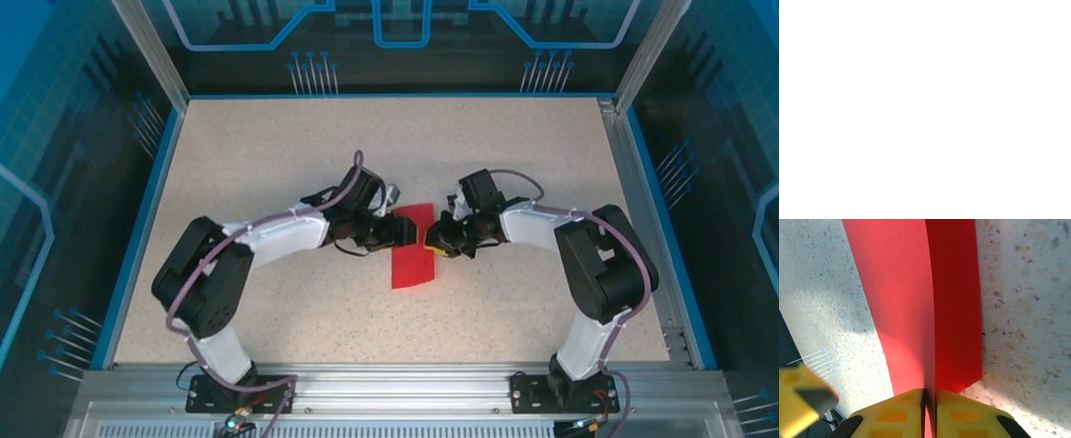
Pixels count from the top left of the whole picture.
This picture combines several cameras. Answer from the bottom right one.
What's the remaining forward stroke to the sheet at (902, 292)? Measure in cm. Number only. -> 2.6
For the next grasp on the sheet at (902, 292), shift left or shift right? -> left
